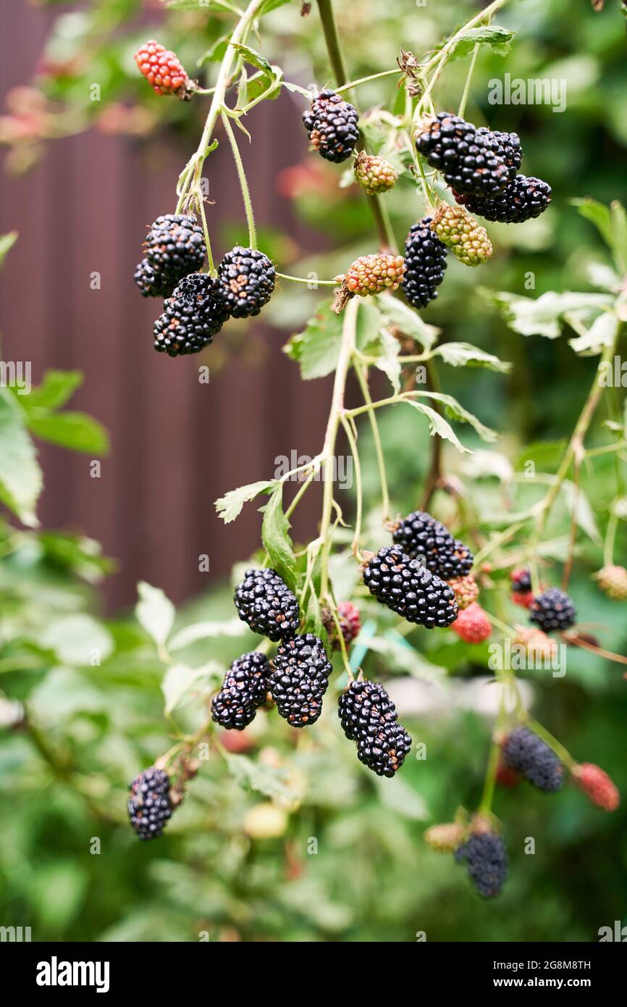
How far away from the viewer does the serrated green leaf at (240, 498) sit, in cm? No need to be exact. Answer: 34cm
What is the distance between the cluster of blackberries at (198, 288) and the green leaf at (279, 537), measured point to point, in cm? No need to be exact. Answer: 7cm
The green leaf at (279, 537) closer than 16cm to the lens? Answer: No
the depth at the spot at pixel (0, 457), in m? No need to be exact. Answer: 0.42m
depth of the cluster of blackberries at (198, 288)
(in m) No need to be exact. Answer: 0.32m
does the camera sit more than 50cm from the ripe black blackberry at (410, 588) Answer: No
